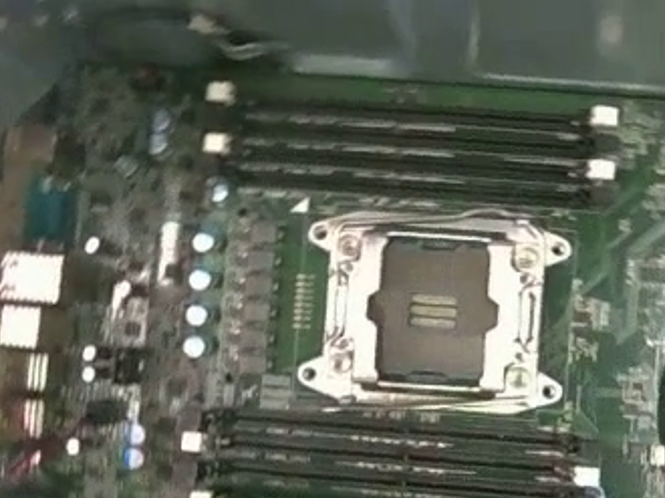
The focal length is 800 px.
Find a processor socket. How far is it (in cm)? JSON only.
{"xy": [432, 323], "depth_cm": 31.2}
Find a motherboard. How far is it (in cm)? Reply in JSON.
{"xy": [373, 317], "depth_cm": 31.2}
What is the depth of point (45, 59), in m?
0.269
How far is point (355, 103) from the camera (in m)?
0.317
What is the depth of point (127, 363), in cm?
31.3
